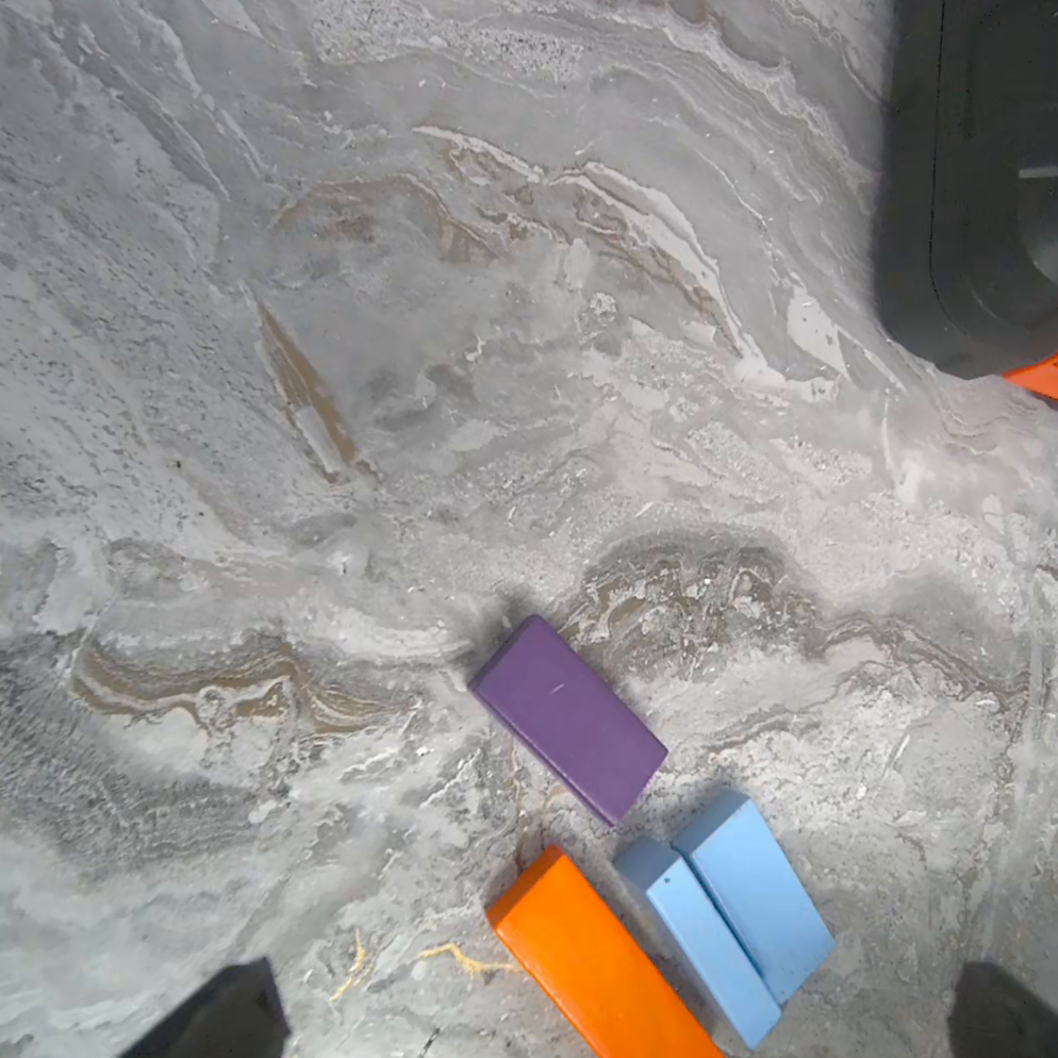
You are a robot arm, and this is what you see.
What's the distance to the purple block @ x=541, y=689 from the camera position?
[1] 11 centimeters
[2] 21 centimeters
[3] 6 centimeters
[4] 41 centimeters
2
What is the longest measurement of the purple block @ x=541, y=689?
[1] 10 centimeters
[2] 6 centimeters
2
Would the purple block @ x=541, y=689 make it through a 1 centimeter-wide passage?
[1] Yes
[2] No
2
